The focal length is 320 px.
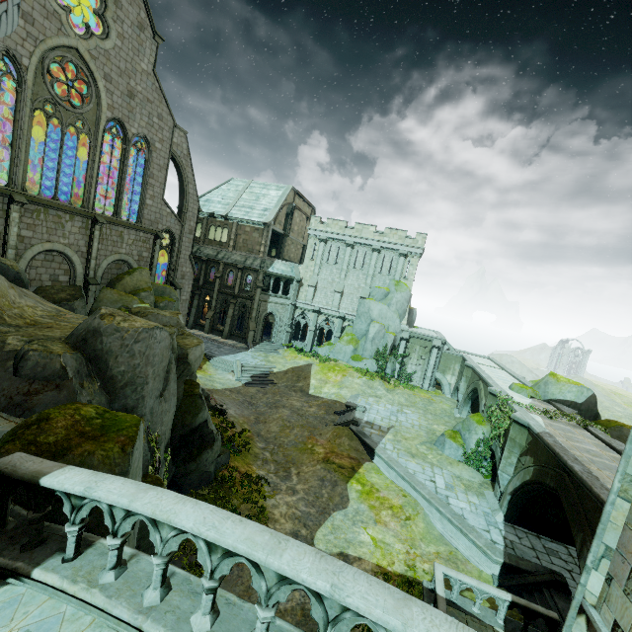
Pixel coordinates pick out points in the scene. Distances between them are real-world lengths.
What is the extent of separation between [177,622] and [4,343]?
9992mm

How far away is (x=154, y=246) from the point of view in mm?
27844

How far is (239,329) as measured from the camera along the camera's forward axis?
42031mm

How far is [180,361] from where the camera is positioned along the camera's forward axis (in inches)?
507

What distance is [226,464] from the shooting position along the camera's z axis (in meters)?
16.2

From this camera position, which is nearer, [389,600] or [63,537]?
[389,600]

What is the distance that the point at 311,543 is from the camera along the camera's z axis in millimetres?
13352

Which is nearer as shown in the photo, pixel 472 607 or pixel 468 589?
pixel 472 607

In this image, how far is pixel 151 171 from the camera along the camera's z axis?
86.3 ft

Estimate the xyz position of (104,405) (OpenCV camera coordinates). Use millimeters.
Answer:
(-6049, 2552, 9023)

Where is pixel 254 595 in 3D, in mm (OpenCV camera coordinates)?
(-2106, 9552, 10781)

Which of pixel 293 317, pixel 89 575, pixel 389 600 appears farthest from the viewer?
pixel 293 317

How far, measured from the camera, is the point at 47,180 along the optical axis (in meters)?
27.9

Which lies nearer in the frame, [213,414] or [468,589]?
[468,589]

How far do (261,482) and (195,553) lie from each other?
16.0 ft

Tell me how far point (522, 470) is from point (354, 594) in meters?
15.7

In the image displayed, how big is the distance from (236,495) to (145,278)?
18801 millimetres

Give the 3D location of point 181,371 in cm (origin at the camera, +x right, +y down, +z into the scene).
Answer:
(-556, 230, 1304)

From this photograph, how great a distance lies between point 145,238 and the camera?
27.0 m

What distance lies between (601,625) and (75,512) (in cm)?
843

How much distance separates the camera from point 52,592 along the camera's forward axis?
12.4ft

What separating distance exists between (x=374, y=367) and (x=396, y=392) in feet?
13.8

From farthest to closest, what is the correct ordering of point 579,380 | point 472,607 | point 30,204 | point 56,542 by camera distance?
point 579,380
point 30,204
point 472,607
point 56,542
